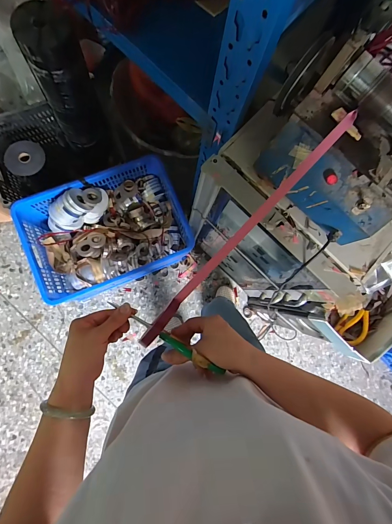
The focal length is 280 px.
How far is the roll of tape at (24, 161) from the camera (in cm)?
109.1
